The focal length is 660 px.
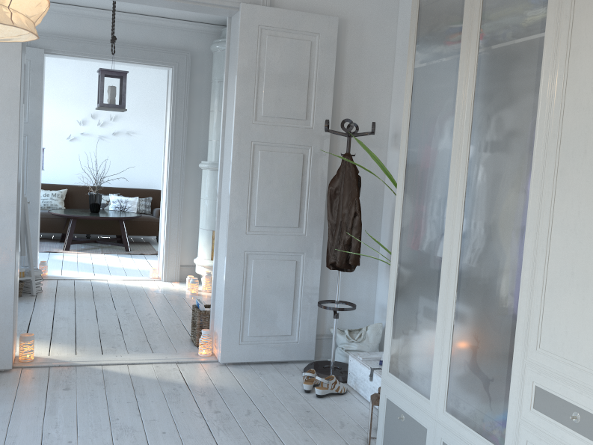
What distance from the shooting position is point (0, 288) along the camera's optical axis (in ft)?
12.8

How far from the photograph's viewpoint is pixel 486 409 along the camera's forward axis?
4.07m

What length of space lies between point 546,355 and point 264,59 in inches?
113

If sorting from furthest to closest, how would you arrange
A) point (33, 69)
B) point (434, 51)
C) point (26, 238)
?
point (33, 69) > point (26, 238) > point (434, 51)

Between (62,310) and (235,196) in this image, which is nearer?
(235,196)

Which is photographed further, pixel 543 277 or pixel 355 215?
pixel 355 215

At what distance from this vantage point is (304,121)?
441 cm

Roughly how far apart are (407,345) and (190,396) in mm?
2014

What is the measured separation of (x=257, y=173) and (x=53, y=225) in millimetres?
6330

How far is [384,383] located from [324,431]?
59 cm

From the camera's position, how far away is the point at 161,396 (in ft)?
12.3

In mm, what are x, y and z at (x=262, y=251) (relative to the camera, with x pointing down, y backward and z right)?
(194, -4396, -223)

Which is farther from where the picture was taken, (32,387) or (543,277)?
(32,387)

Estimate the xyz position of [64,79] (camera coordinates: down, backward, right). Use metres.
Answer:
(-2.26, -10.50, -3.67)

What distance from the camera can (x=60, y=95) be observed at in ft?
34.5

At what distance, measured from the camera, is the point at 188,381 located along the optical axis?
4.02 metres

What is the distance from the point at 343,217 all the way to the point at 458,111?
1.70 m

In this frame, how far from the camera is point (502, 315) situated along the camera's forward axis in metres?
4.15

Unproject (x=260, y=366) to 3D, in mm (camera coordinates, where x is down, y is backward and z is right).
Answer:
(963, -4437, -240)

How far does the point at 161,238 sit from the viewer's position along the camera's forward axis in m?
7.45

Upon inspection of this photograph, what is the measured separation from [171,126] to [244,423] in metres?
4.39

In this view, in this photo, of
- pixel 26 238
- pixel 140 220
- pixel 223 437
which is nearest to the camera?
pixel 223 437

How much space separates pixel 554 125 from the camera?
6.58 feet
